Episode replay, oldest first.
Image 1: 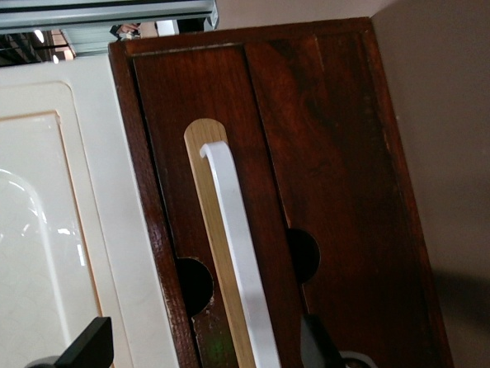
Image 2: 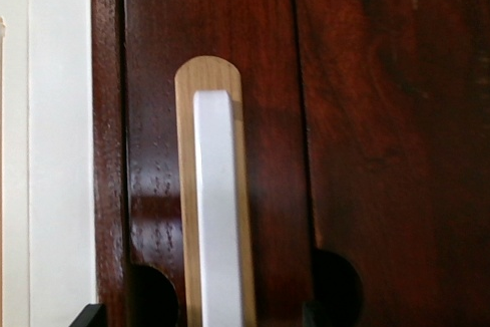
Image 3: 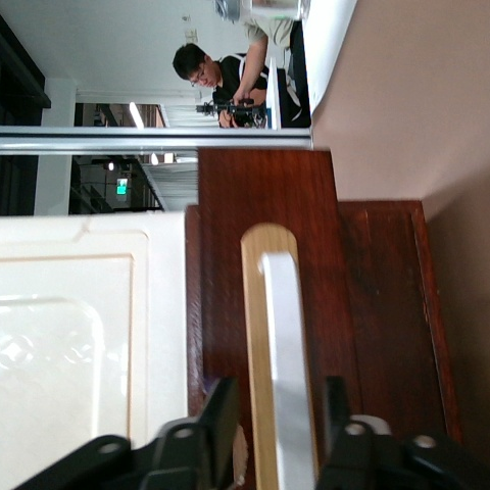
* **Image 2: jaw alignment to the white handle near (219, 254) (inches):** 0 to the right, then 1 up
